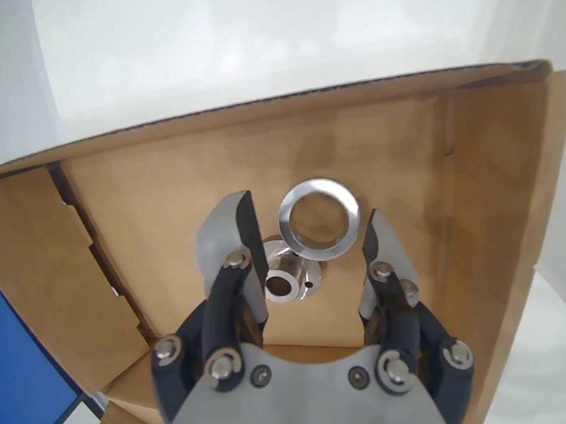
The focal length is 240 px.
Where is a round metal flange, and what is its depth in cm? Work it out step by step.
Location: (323, 186)
Opposite edges: (319, 178), (319, 260)
Apparent size = 260 - 178 = 82 px
True size: about 5.2 cm
Depth = focal length * true size / apparent size = 240 * 5.2 / 82 = 15.2 cm
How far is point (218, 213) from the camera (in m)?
0.110
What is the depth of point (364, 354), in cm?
6.5
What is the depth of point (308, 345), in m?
0.209
